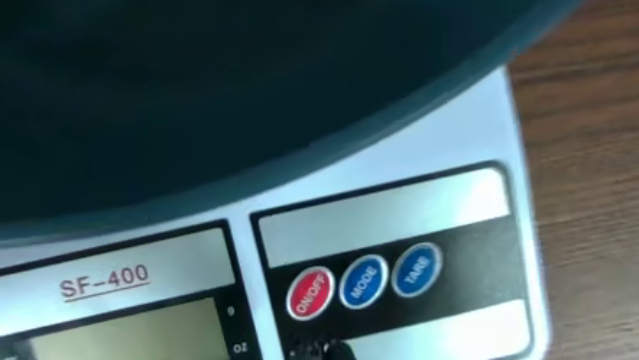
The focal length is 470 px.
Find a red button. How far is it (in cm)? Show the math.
Position in the image: (311, 294)
Edge pixels: (295, 317), (327, 269)
Apparent span = sqrt((327 - 295)^2 + (317 - 269)^2) = 58 px
Real span ≈ 1.6 cm
Distance = focal length * real span / apparent span = 470 * 1.6 / 58 = 13.0 cm
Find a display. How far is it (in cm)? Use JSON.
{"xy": [130, 352], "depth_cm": 12.3}
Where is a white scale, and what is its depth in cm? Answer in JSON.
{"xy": [483, 330], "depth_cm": 12.9}
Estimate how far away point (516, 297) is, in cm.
12.8
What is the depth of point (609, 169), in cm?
14.6
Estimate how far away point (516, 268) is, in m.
0.13
